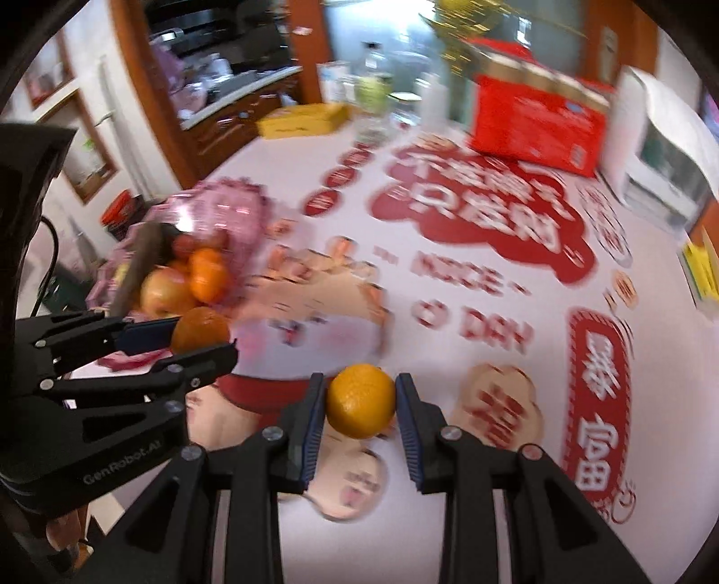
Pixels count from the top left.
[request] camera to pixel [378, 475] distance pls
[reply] About 17.8 cm
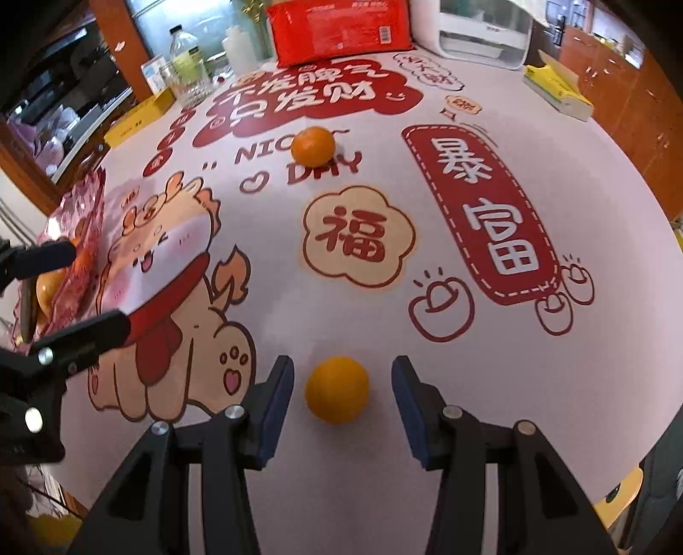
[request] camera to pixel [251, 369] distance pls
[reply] About 15.1 cm
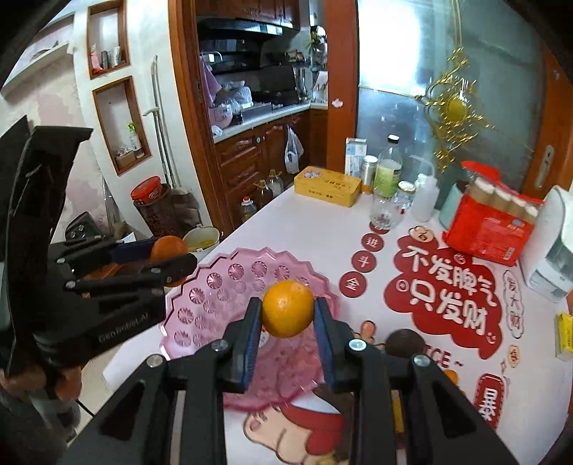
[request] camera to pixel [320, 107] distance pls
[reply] About 180.4 cm
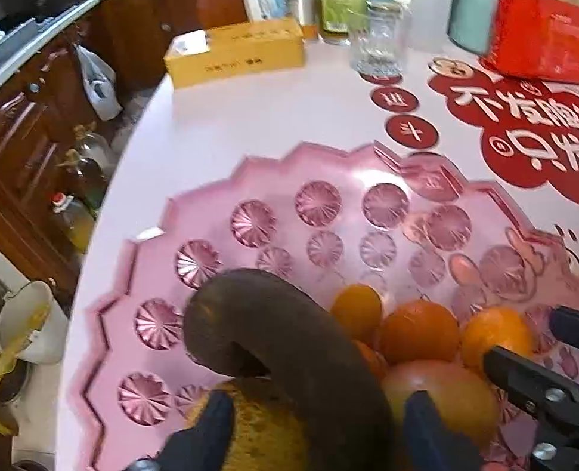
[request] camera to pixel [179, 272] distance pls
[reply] About 20.6 cm
